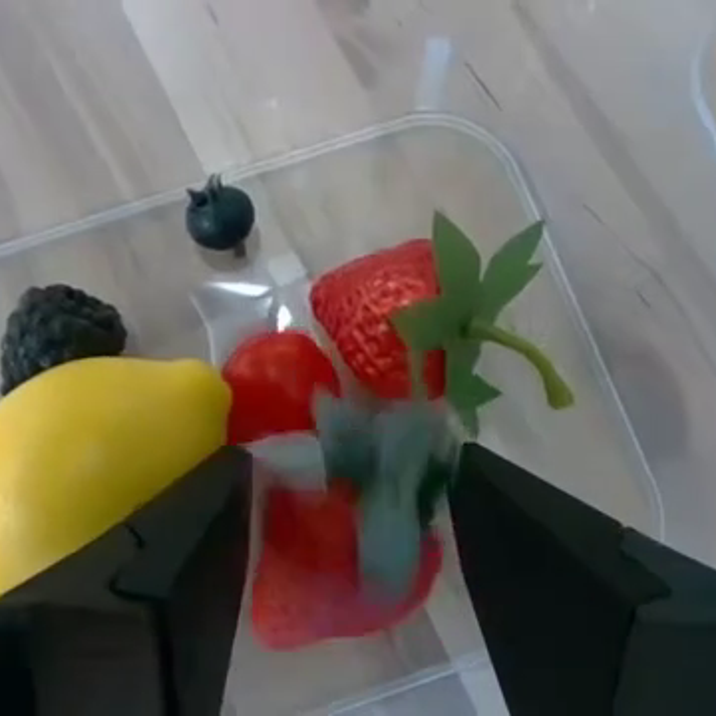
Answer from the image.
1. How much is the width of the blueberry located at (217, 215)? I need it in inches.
My estimate is 0.5 inches.
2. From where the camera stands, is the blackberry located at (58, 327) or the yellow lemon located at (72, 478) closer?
The yellow lemon, it seems.
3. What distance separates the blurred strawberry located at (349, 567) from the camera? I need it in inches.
About 4.1 inches.
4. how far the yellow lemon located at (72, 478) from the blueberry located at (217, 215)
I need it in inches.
That's roughly 2.4 inches.
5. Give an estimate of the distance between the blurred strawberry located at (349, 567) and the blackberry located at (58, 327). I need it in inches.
It's about 2.7 inches.
